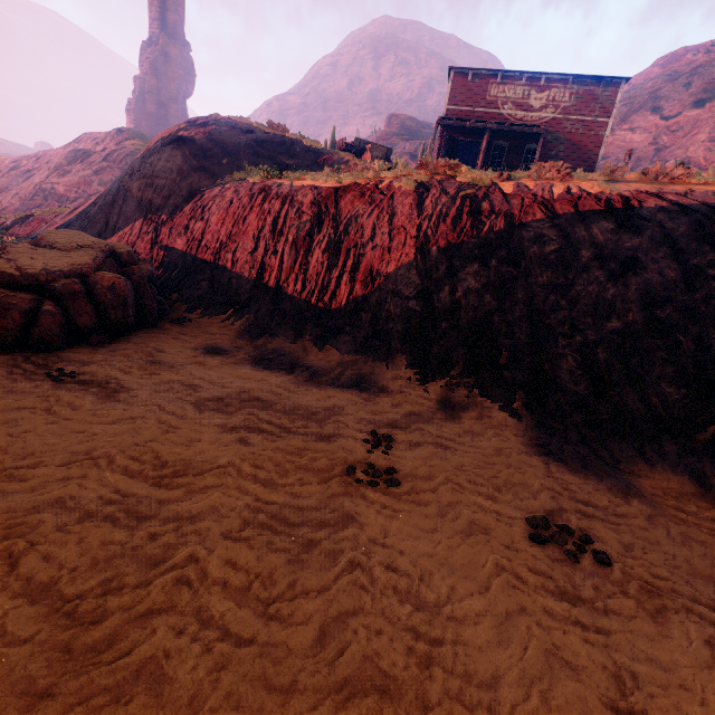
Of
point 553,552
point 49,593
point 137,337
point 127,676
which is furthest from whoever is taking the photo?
point 137,337

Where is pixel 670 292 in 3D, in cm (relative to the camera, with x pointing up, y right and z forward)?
(141, 676, 771)

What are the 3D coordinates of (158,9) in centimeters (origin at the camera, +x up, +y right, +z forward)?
(6151, -3525, 6319)

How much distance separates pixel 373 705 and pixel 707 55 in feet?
255

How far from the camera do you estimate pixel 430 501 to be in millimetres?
4262

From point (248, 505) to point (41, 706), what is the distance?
6.14 feet

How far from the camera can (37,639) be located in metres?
2.29

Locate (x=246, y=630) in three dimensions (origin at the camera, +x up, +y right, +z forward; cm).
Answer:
(-194, -79, 254)

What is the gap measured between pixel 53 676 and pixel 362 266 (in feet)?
29.7

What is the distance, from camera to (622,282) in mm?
7996

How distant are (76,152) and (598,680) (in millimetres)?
60676

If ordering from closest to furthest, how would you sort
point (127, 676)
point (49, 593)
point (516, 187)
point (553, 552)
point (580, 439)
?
point (127, 676) < point (49, 593) < point (553, 552) < point (580, 439) < point (516, 187)

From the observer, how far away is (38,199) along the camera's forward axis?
128 ft

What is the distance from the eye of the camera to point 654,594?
11.0 feet

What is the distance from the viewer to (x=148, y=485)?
3.77 metres

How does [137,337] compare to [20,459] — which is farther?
[137,337]

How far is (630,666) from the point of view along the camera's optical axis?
2592mm

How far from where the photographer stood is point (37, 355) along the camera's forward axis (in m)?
6.42

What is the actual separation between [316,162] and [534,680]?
21370 millimetres

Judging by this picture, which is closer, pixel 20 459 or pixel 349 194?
pixel 20 459

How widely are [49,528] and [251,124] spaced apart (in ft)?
74.0

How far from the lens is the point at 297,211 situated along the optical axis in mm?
10898

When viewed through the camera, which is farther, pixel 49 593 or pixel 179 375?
pixel 179 375
